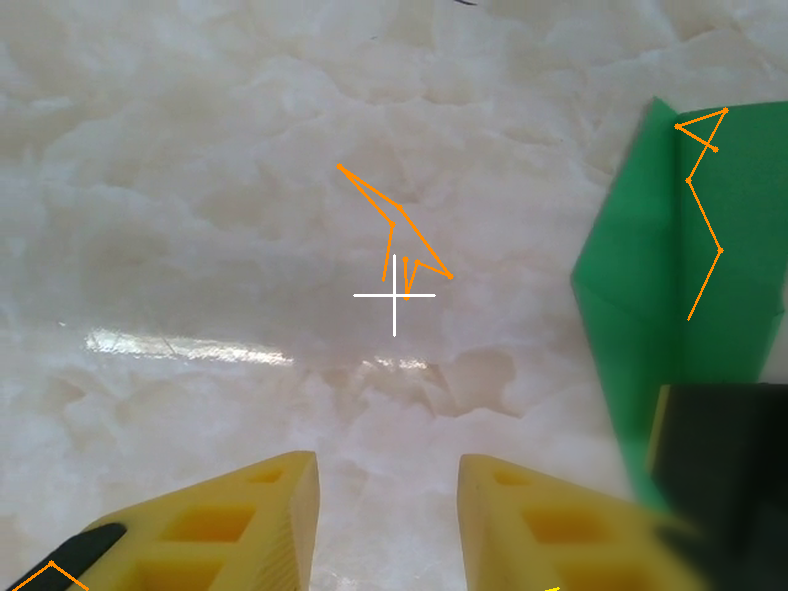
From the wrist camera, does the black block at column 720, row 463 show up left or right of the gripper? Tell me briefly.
Looks like right.
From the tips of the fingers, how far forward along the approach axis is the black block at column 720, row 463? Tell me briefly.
The black block at column 720, row 463: 2 cm.
